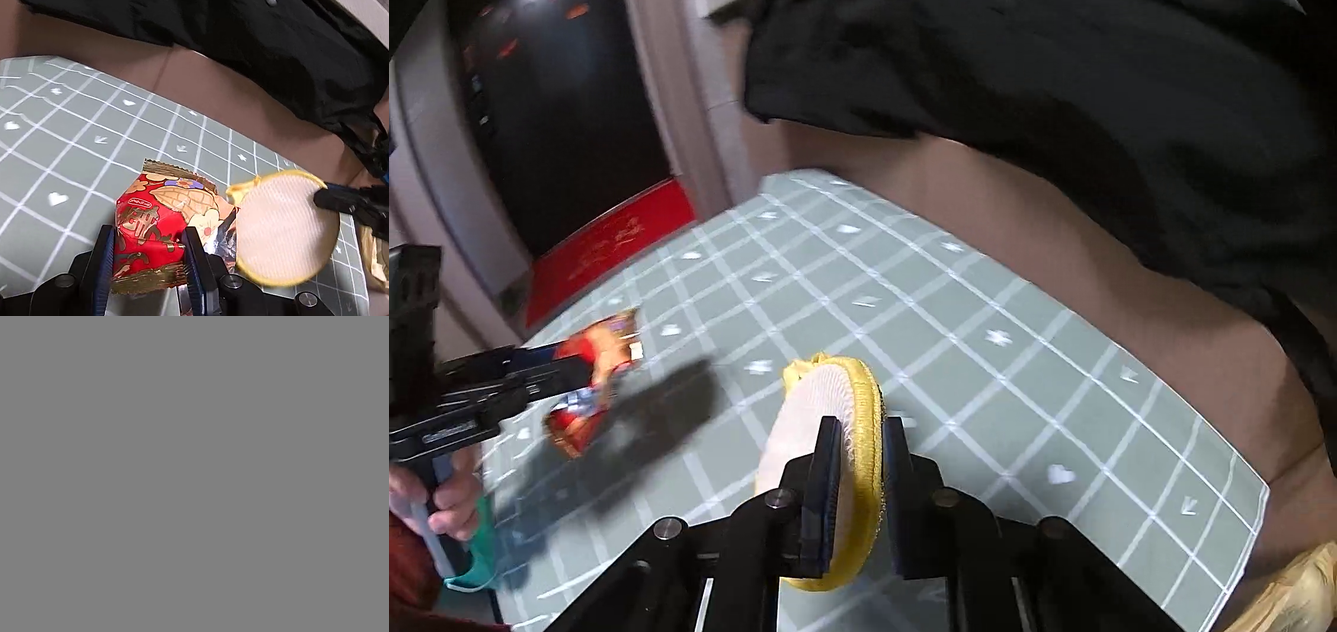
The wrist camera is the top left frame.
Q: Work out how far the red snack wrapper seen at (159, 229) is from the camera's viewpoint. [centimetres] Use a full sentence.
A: From where the picture was taken, the red snack wrapper seen at (159, 229) is about 11.5 centimetres away.
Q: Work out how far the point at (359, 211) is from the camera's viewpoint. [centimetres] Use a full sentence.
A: From where the picture was taken, the point at (359, 211) is about 17.8 centimetres away.
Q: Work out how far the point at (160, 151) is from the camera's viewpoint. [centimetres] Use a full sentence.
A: From where the picture was taken, the point at (160, 151) is about 30.6 centimetres away.
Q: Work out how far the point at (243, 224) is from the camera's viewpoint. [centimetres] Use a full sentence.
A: From where the picture was taken, the point at (243, 224) is about 23.0 centimetres away.
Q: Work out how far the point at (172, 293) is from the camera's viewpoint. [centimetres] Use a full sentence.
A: From where the picture was taken, the point at (172, 293) is about 18.2 centimetres away.
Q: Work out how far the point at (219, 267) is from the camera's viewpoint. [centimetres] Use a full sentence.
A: From where the picture was taken, the point at (219, 267) is about 9.2 centimetres away.
